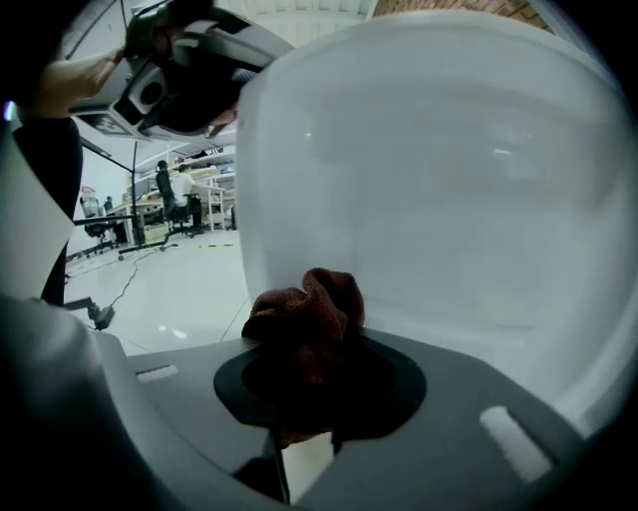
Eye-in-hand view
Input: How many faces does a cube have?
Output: Six faces
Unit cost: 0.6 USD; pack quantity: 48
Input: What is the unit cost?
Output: 0.6 USD
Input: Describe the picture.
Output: A fisheye view shows a crumpled reddish-brown cloth at a gripper, in front of a large smooth white surface, with a bright workspace behind.
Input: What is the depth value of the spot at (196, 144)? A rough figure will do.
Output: around 2.1 m
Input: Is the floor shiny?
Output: Yes, the pale floor is shiny and reflects light.
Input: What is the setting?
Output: A bright indoor workshop or lab
